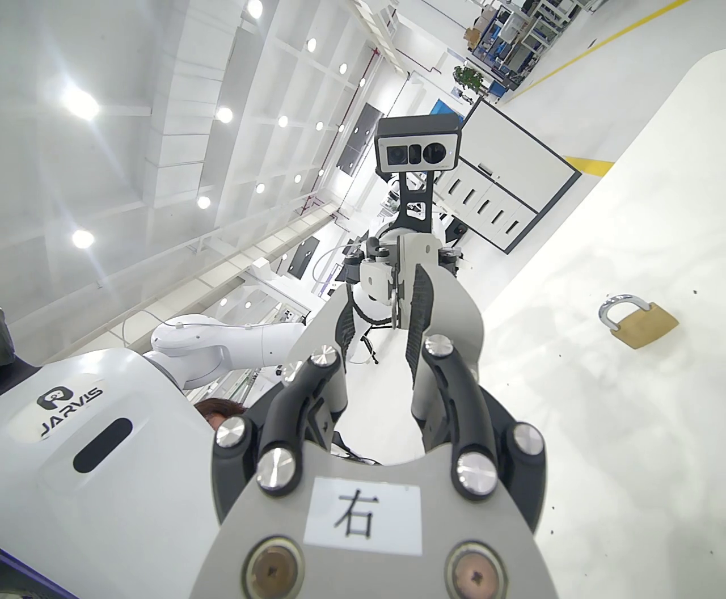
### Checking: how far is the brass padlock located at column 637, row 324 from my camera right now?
23.4 centimeters.

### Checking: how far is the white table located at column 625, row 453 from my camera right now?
21.1 centimeters.

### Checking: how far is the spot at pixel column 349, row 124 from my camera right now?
565.8 centimeters.

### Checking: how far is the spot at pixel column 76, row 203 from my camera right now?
256.4 centimeters.

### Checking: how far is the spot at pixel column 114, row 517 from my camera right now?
25.4 centimeters.

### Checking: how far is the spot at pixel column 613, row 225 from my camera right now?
35.8 centimeters.

